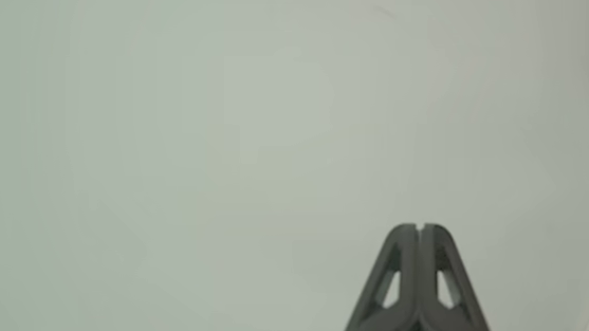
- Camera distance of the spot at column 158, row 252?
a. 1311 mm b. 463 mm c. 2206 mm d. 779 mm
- d. 779 mm
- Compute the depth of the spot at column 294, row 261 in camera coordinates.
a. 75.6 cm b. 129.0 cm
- a. 75.6 cm
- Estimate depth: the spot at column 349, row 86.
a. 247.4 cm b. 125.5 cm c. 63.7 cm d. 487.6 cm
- c. 63.7 cm
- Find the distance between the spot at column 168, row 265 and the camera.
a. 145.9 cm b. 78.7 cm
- b. 78.7 cm
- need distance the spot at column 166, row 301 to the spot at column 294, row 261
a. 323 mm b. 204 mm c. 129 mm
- b. 204 mm
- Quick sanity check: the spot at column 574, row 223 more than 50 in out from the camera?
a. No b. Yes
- a. No
